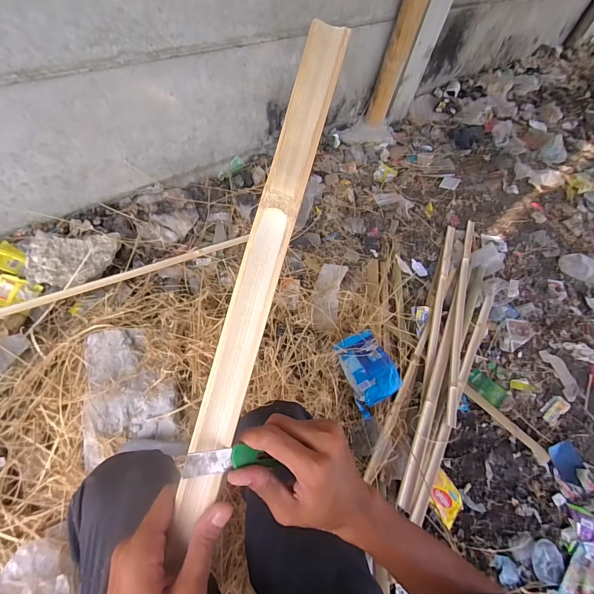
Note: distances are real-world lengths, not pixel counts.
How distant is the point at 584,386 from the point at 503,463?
0.38 m

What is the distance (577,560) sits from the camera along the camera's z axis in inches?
30.78

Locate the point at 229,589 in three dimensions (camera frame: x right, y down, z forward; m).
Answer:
(-0.132, 0.570, 0.665)

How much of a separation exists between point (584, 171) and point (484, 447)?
57.30 inches

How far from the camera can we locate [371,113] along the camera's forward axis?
162.1cm

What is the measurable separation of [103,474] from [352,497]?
0.31 metres

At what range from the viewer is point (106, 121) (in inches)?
37.83

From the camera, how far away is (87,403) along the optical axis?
73.6cm

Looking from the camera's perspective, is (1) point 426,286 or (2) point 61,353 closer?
(2) point 61,353

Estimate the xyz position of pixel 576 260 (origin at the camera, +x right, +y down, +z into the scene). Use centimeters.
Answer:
(104.4, -13.5, 127.1)

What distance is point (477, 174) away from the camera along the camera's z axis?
1543mm

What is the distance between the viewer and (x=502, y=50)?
6.802 ft

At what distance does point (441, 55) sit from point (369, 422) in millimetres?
1850

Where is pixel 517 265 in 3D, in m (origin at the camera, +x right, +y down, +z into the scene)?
(0.827, -0.118, 1.280)

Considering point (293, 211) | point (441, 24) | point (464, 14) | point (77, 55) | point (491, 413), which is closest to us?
point (293, 211)

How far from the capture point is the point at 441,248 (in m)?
1.29

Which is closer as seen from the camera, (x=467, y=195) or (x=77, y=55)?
(x=77, y=55)

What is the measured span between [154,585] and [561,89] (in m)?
2.87

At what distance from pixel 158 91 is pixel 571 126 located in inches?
80.58

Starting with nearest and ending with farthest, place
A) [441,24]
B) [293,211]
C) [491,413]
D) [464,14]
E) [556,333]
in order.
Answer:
[293,211]
[491,413]
[556,333]
[441,24]
[464,14]

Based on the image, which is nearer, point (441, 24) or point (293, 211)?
point (293, 211)

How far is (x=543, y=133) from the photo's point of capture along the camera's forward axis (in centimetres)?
172.9

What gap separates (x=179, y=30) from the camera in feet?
3.01
